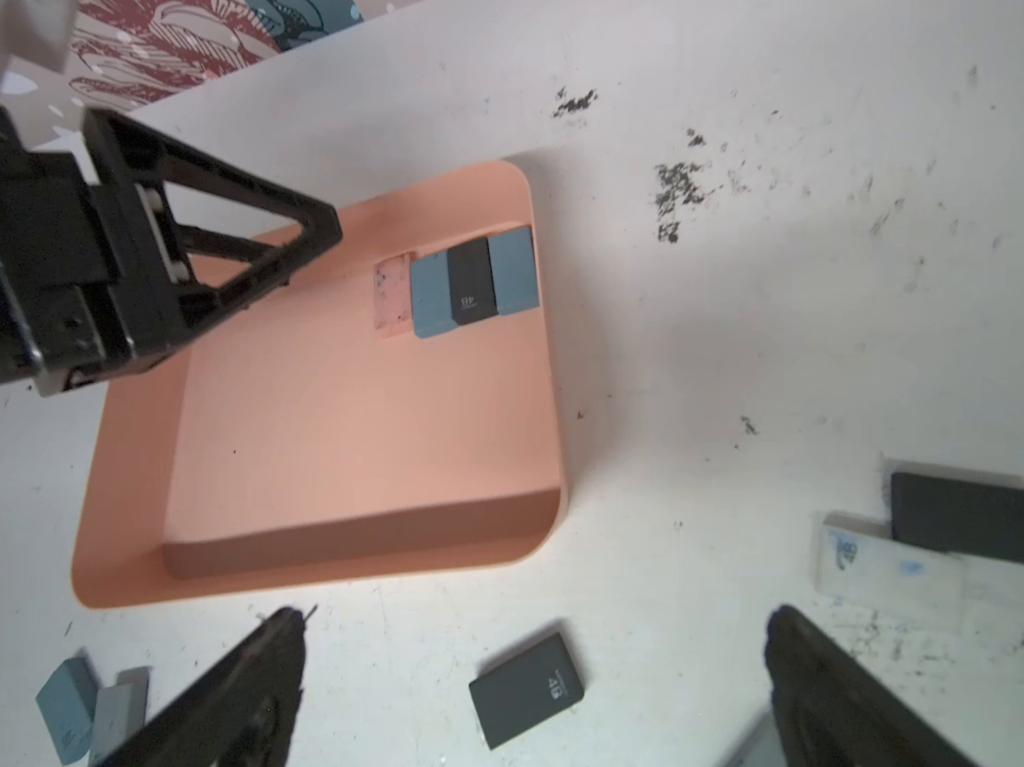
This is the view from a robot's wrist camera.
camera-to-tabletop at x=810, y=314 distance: 22 centimeters
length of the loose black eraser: 5 centimeters
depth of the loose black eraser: 20 centimeters
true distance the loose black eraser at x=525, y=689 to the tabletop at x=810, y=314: 20 centimeters
